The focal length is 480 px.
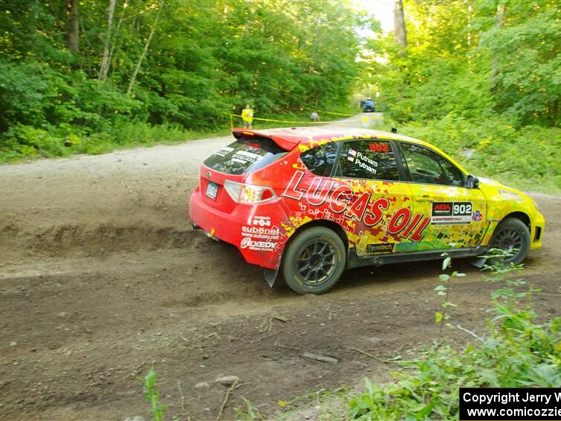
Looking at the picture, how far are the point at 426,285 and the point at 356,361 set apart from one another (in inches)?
91.7

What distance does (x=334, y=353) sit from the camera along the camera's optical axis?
162 inches

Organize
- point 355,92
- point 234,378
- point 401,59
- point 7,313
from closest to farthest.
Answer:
point 234,378 → point 7,313 → point 401,59 → point 355,92

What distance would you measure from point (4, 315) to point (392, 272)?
4585 millimetres

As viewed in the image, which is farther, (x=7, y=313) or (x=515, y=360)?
(x=7, y=313)

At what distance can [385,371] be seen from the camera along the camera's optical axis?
3.77m

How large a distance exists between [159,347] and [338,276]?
2.25 m

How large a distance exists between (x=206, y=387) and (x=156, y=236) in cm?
366

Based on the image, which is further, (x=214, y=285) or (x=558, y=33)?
(x=558, y=33)

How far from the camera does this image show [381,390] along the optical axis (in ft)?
10.5

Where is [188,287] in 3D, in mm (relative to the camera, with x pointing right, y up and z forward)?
(-1066, -893, 5569)

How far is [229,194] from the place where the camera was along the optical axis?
5.27 m

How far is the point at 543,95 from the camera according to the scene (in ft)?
52.2

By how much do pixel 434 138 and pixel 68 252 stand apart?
12524 millimetres

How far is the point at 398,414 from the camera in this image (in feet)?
9.50

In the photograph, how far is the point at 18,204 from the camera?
7395 millimetres

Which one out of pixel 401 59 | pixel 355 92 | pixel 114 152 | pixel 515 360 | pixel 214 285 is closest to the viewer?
pixel 515 360

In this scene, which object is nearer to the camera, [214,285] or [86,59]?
[214,285]

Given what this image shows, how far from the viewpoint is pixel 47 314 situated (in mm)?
4650

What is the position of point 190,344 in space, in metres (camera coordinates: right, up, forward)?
(-0.79, -1.17, 4.19)

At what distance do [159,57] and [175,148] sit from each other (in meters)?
6.35

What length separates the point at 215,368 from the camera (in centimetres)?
384

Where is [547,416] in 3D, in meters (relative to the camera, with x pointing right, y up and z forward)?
(1.45, -1.12, 2.60)
